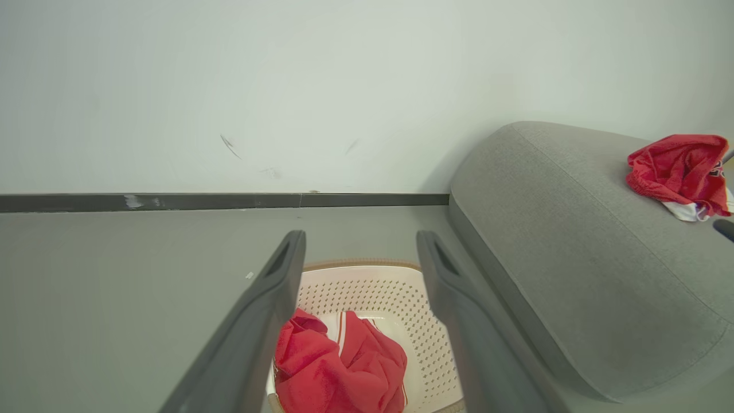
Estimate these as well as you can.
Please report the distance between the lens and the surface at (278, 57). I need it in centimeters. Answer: 46.1
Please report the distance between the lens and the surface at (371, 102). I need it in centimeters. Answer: 56.5
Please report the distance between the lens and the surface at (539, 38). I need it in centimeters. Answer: 55.3
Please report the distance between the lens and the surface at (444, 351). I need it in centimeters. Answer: 43.3
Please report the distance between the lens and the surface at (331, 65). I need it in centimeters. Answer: 49.3
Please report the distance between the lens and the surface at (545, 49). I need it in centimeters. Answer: 57.5
